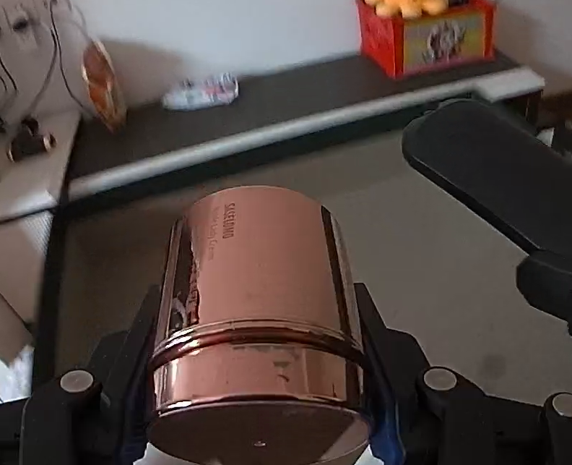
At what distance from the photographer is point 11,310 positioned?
98.0cm

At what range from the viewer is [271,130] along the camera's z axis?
92.4 centimetres

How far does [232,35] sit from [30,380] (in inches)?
41.44

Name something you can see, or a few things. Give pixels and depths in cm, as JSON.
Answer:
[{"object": "ridged lid", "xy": [261, 327], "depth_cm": 7.7}]

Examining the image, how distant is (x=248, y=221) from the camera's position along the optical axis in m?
0.090

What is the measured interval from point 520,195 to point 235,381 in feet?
0.329

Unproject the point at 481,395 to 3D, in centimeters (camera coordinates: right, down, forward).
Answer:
(3.7, 3.1, 7.4)

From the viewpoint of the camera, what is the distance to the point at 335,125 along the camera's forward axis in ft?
0.836

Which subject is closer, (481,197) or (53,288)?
(481,197)

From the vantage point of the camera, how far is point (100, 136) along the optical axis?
1.004 metres

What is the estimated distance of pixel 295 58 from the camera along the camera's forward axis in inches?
44.68

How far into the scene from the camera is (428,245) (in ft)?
0.820

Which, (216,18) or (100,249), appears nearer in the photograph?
(100,249)

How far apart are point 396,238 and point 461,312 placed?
6.2 centimetres

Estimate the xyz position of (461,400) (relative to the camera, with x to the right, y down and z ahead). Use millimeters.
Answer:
(32, 31, 73)

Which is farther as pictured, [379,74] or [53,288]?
[379,74]

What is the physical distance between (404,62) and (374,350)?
1034 millimetres

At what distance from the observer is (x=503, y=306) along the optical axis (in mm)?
213
